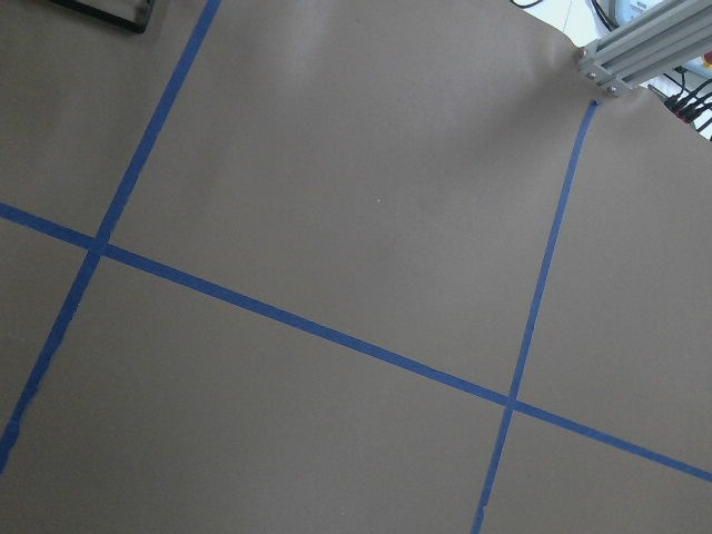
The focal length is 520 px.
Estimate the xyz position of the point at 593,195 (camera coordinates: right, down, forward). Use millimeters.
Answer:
(264, -82, 574)

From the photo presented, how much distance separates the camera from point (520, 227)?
1.756 ft

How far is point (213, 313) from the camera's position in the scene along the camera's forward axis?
1.377ft

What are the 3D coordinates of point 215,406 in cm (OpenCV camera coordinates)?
(-11.3, 11.1, 41.5)

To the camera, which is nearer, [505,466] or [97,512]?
[97,512]

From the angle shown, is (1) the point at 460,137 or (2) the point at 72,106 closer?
(2) the point at 72,106

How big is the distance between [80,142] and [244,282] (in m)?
0.163

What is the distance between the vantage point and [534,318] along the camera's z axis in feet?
1.750

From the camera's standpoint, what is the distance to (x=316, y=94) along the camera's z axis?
18.32 inches

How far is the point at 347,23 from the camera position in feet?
1.580

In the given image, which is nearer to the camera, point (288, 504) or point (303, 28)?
point (288, 504)

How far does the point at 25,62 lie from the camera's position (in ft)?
1.259

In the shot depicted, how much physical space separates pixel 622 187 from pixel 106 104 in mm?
535

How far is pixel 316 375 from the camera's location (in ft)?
1.466

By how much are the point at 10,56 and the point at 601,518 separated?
0.688m

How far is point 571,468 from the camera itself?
0.537 m

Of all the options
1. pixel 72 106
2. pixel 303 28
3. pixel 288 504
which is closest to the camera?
pixel 72 106

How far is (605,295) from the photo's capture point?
22.43 inches

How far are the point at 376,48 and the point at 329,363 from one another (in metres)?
0.298

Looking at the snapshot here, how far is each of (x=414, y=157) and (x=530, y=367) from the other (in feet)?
0.797

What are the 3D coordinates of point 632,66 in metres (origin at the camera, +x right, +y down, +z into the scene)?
(0.293, -0.216, 0.546)

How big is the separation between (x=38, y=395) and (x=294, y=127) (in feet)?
0.954

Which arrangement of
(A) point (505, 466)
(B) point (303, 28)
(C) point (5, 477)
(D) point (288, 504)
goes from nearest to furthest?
(C) point (5, 477)
(D) point (288, 504)
(B) point (303, 28)
(A) point (505, 466)
